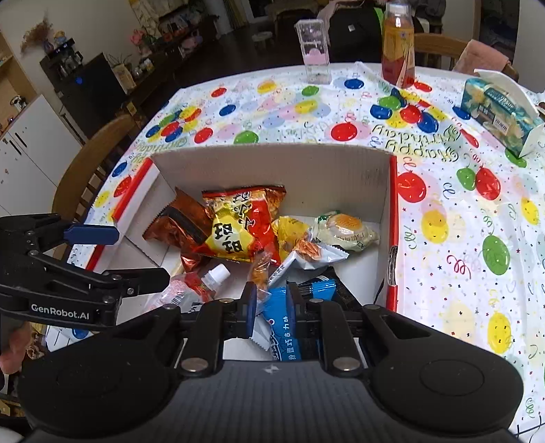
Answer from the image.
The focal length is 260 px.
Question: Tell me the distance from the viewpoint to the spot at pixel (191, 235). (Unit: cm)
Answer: 28.6 centimetres

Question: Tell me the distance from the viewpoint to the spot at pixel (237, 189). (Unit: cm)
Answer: 30.4 centimetres

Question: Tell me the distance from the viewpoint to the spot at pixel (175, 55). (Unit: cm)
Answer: 269.9 centimetres

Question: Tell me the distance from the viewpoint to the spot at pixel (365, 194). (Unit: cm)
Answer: 25.9 centimetres

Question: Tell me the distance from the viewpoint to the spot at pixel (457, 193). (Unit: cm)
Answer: 28.1 centimetres

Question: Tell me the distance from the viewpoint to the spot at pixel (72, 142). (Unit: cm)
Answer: 154.3 centimetres

